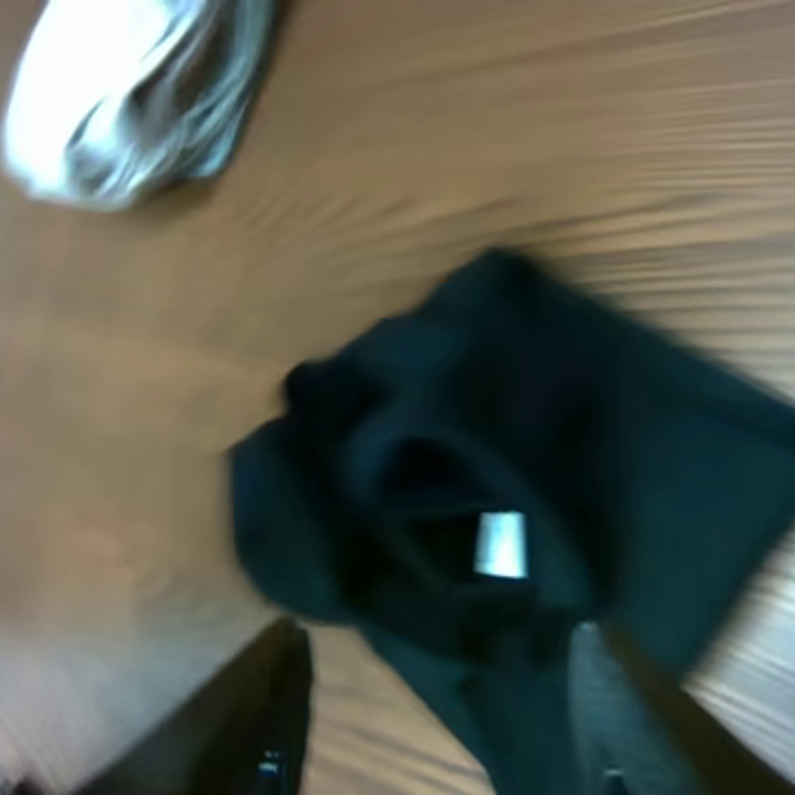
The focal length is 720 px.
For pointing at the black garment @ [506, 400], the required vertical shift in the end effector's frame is down.
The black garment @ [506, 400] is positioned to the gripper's right.
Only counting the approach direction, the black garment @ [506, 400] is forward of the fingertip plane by 21 cm.
